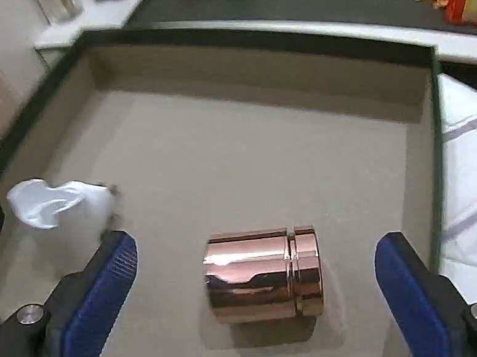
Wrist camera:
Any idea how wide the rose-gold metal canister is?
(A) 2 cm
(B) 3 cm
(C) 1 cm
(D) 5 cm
D
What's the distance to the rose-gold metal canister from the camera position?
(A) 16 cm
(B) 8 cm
A
